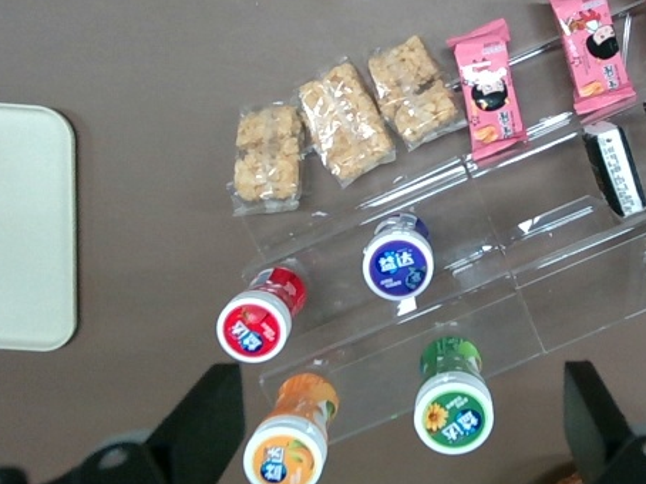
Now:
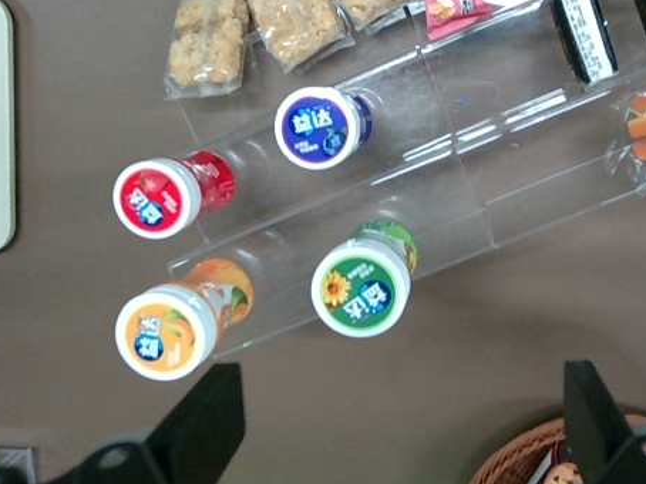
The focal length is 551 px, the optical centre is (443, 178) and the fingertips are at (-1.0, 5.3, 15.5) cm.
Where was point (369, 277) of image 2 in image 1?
[463, 406]
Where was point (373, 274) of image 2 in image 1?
[467, 404]
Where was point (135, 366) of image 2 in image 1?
out of view
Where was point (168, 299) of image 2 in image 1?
[290, 431]
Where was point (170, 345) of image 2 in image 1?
[292, 469]
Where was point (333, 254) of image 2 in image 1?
[433, 389]
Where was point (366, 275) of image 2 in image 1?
[461, 405]
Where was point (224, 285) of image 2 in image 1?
[319, 402]
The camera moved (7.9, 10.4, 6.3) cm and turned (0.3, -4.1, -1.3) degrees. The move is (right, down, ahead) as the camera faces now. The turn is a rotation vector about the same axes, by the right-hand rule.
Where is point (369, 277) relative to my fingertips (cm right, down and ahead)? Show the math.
Match in image 1: (463, 406)
Lens distortion: small
Corrected for the turn = (463, 406) rotated by (-0.3, 4.1, 1.3) degrees = (497, 411)
Disparity in y = 411 − 277 = 134 px
Pixels from centre = 411 − 178 = 233 px
Depth = (focal length × move down − pixels from centre × move ahead) / disparity = (551 × 10.4 − 233 × 6.3) / 134 = (5730.4 − 1467.9) / 134 = 4262.5 / 134 = 31.8 cm
Right of the camera = (x − centre x) × depth / focal length = (369 − 443) × 31.8 / 551 = -4.3 cm
Down from the camera = (y − centre y) × depth / focal length = (277 − 178) × 31.8 / 551 = 5.7 cm
From the fingertips = (right, down, depth) − fingertips = (-4.3, 5.7, 31.8) − (-1.0, 5.3, 15.5) = (-3.3, 0.4, 16.3) cm
Between the fingers? no
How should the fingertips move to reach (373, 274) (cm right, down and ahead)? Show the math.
Match in image 1: (467, 404)
Lens distortion: small
Corrected for the turn = (467, 404) rotated by (-0.3, 4.1, 1.3) degrees = (502, 410)
Disparity in y = 410 − 274 = 136 px
Pixels from centre = 410 − 178 = 232 px
Depth = (focal length × move down − pixels from centre × move ahead) / disparity = (551 × 10.4 − 232 × 6.3) / 136 = (5730.4 − 1461.6) / 136 = 4268.8 / 136 = 31.4 cm
Right of the camera = (x − centre x) × depth / focal length = (373 − 443) × 31.4 / 551 = -4.0 cm
Down from the camera = (y − centre y) × depth / focal length = (274 − 178) × 31.4 / 551 = 5.5 cm
From the fingertips = (right, down, depth) − fingertips = (-4.0, 5.5, 31.4) − (-1.0, 5.3, 15.5) = (-3.0, 0.2, 15.9) cm
Between the fingers? no
